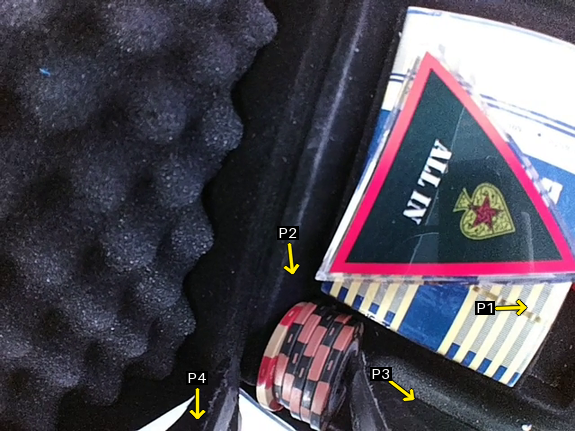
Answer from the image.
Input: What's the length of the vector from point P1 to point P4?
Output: About 82 mm.
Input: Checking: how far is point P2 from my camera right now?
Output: About 87 mm.
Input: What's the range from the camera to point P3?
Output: About 94 mm.
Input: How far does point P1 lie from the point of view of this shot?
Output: About 57 mm.
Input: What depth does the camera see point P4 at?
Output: About 58 mm.
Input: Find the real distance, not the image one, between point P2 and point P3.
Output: About 69 mm.
